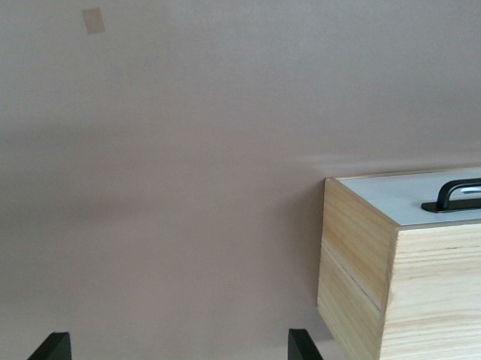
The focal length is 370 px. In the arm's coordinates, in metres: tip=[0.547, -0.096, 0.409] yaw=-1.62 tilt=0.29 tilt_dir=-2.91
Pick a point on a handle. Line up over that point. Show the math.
Handle: at (443, 204)
Spot straight below the gripper: (174, 141)
Offset right in the picture ≈ 0.321 m
Offset up in the picture ≈ -0.052 m
Picture right, in the arm's axes = (cos(yaw), sin(yaw)) = (cos(-1.62), sin(-1.62)) = (-0.049, -0.999)
Picture up, in the arm's axes = (-sin(yaw), cos(yaw)) = (0.999, -0.049)
Move = offset right × picture right + offset up × picture up = 0.321 × (-0.049, -0.999) + (-0.052) × (0.999, -0.049) = (-0.068, -0.318) m
New position = tip + move = (0.547, -0.096) + (-0.068, -0.318) = (0.479, -0.414) m
Length of the move = √((-0.068)² + (-0.318)²) = 0.325 m
Lined up before the move (within 0.02 m)? 0.325 ≥ 0.02, so no
